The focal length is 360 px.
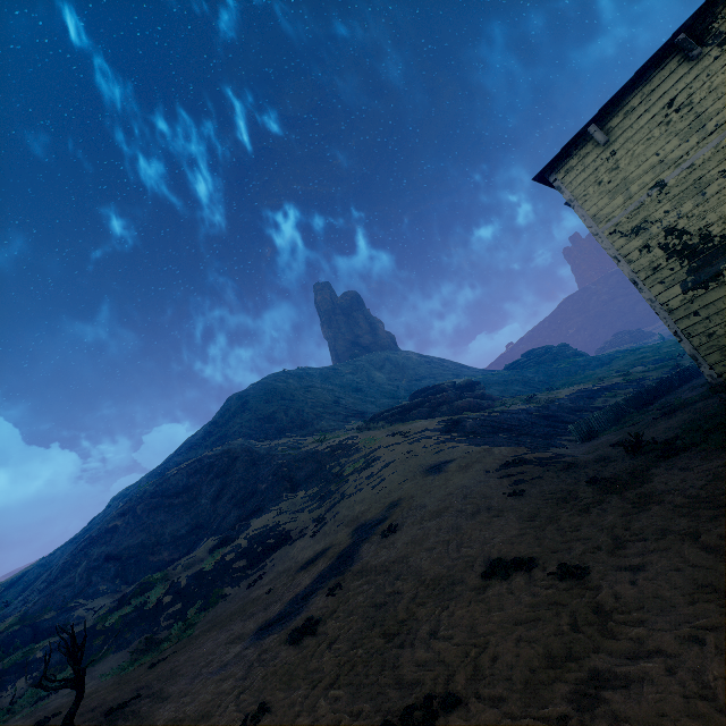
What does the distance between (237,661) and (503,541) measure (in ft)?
18.0

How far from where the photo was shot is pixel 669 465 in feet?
24.3

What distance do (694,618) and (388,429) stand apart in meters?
22.6

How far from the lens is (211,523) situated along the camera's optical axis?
79.8 feet

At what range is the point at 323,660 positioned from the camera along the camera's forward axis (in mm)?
5066

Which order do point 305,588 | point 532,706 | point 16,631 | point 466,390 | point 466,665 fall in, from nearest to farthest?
point 532,706, point 466,665, point 305,588, point 16,631, point 466,390

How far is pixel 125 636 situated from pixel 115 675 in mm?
4804

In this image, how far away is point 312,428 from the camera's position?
3706 cm

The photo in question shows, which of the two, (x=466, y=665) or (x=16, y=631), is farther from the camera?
(x=16, y=631)

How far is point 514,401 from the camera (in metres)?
35.0

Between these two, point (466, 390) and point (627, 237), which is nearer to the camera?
point (627, 237)

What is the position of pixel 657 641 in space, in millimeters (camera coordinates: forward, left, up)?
(2777, -2252, -2131)

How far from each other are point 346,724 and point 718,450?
795cm

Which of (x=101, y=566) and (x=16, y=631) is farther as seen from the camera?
(x=101, y=566)

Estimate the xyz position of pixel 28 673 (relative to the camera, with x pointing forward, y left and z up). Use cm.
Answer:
(1534, 1412, -1311)

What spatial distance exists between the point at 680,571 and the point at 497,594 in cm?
205

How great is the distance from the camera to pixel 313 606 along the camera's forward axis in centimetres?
789

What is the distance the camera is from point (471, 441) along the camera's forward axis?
1803 centimetres

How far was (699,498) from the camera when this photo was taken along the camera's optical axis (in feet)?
17.0

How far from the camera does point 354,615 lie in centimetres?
630

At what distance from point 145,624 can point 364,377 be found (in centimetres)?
5298

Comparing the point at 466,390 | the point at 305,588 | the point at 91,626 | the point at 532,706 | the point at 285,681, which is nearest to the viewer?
the point at 532,706

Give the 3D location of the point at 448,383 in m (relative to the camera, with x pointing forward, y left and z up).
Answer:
(40.75, -9.61, -2.36)
